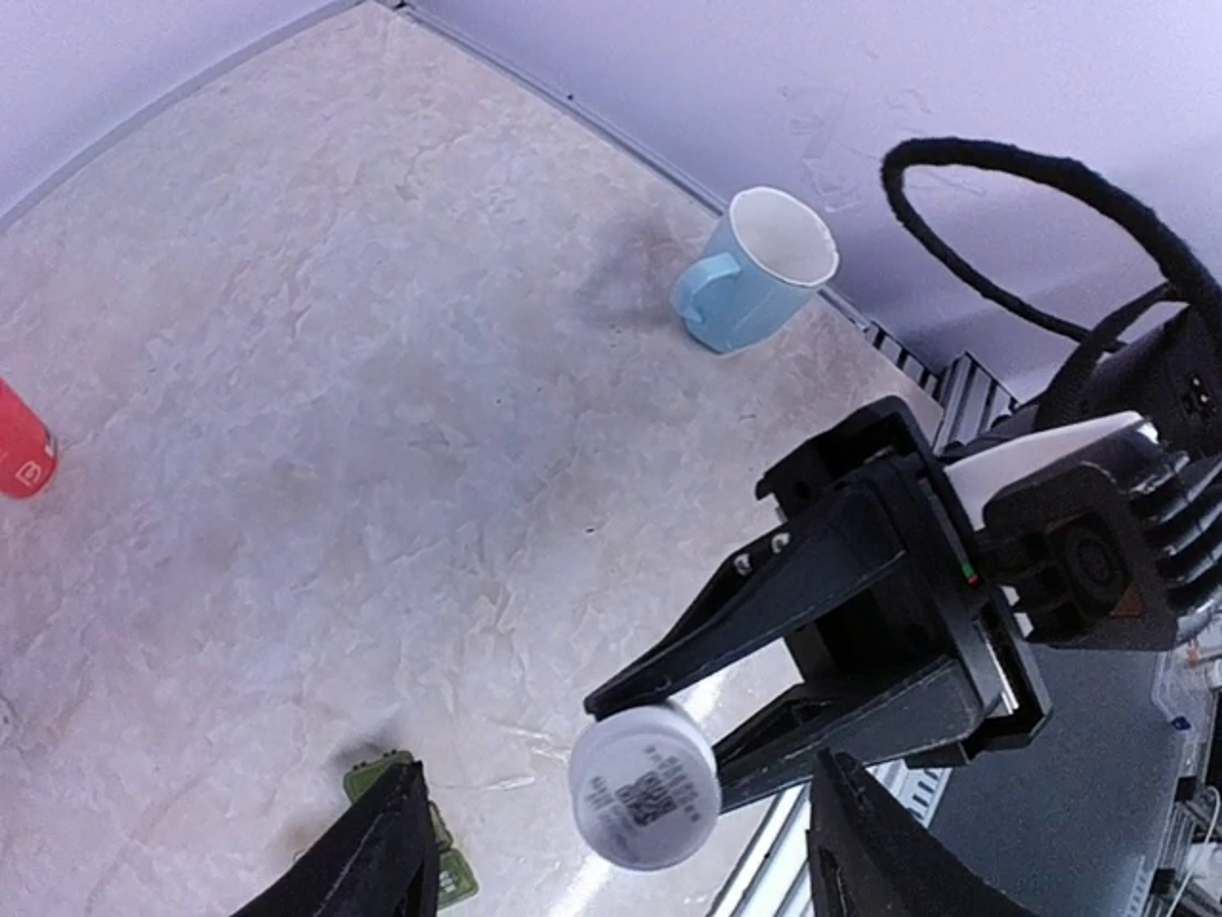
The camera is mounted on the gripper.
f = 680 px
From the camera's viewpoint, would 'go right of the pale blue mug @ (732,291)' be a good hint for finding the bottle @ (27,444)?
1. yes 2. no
2. no
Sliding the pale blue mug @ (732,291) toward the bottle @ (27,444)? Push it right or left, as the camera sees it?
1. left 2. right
1. left
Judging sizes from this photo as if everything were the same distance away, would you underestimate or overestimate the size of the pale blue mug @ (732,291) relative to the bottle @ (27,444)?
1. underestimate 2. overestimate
1. underestimate
